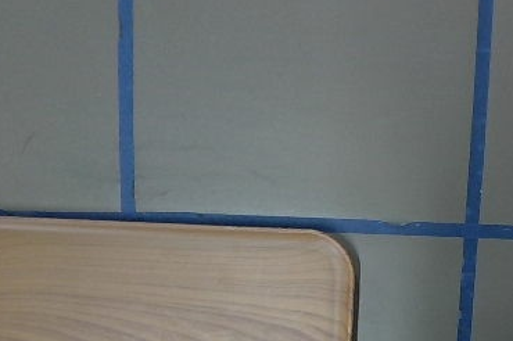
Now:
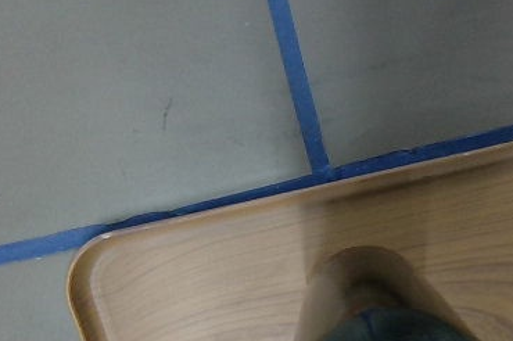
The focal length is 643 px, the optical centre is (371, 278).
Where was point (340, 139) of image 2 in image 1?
[147, 192]
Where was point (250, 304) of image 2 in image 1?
[50, 296]
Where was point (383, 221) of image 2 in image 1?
[164, 261]
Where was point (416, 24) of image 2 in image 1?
[221, 126]
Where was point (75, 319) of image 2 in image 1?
out of view
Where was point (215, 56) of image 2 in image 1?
[71, 111]
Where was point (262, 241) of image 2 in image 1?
[71, 252]
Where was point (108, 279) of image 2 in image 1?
out of view
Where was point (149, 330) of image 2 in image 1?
out of view
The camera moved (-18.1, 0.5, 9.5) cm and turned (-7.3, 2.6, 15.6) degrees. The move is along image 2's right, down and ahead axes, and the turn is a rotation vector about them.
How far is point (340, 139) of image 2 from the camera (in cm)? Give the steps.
Match in image 1: (147, 192)
Lens distortion: small
Without the rotation = (147, 192) rotated by (7.3, -2.6, -15.6) degrees = (82, 176)
Parallax in x = 82 − 340 = -258 px
Pixels from centre = 82 − 371 = -289 px
Depth = (focal length × move right − pixels from centre × move ahead) ÷ parallax = (643 × (-18.1) − (-289) × 9.5) ÷ (-258) = (-11638.3 − (-2745.5)) ÷ (-258) = -8892.8 ÷ (-258) = 34.5 cm
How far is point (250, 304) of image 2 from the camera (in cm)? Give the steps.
Match in image 1: (50, 296)
Lens distortion: small
Without the rotation = (50, 296) rotated by (7.3, -2.6, -15.6) degrees = (20, 306)
Parallax in x = 20 − 250 = -230 px
Pixels from centre = 20 − 371 = -351 px
Depth = (focal length × move right − pixels from centre × move ahead) ÷ parallax = (643 × (-18.1) − (-351) × 9.5) ÷ (-230) = (-11638.3 − (-3334.5)) ÷ (-230) = -8303.8 ÷ (-230) = 36.1 cm
